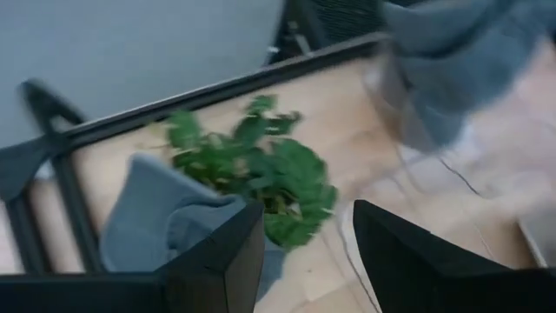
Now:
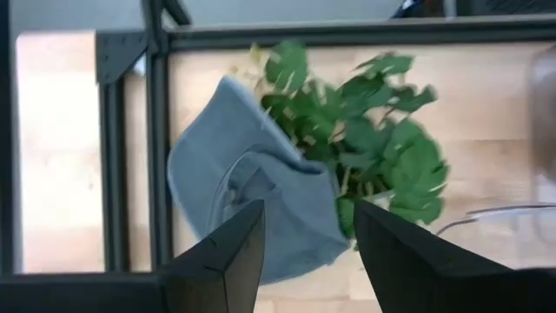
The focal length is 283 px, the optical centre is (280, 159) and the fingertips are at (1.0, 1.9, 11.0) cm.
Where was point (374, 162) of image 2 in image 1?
[275, 178]
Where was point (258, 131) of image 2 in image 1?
[178, 188]
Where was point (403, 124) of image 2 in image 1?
[285, 143]
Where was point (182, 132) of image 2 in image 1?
[107, 218]
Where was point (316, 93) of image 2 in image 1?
[213, 142]
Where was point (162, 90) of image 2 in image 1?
[73, 186]
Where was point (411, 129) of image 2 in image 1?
[291, 145]
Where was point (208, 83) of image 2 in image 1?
[118, 165]
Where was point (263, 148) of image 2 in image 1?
[187, 201]
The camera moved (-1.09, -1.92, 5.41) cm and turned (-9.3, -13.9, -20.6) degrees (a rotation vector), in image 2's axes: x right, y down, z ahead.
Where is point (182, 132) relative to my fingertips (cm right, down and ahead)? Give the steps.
Match in image 1: (107, 218)
Lens distortion: small
Without the rotation = (107, 218) rotated by (9.3, 13.9, 20.6) degrees = (189, 123)
Shift in y = 123 - 132 = -9 px, too small to triangulate
Depth ≈ 31.0 cm
Right of the camera = (x - centre x) · depth / focal length = (182 - 280) · 31.0 / 283 = -10.7 cm
Down from the camera = (y - centre y) · depth / focal length = (132 - 159) · 31.0 / 283 = -3.0 cm
Offset = (right, down, depth) - fingertips = (-10.7, -3.0, 31.0) - (1.0, 1.9, 11.0) = (-11.7, -4.9, 20.0) cm
Between the fingers? no
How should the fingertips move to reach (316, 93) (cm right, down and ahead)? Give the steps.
Match in image 1: (213, 142)
Lens distortion: small
Without the rotation = (213, 142) rotated by (9.3, 13.9, 20.6) degrees = (299, 86)
Shift in x = 299 - 316 = -17 px
Pixels from centre = 299 - 280 = 19 px
Depth = (focal length · move right - pixels from centre · move ahead) / shift = (283 · (-1.09) - 19 · 5.41) / (-17) = (-308.47 - 102.79) / (-17) = -411.26 / (-17) = 24.2 cm
Right of the camera = (x - centre x) · depth / focal length = (316 - 280) · 24.2 / 283 = 3.1 cm
Down from the camera = (y - centre y) · depth / focal length = (93 - 159) · 24.2 / 283 = -5.6 cm
Offset = (right, down, depth) - fingertips = (3.1, -5.6, 24.2) - (1.0, 1.9, 11.0) = (2.1, -7.5, 13.2) cm
Between the fingers? no
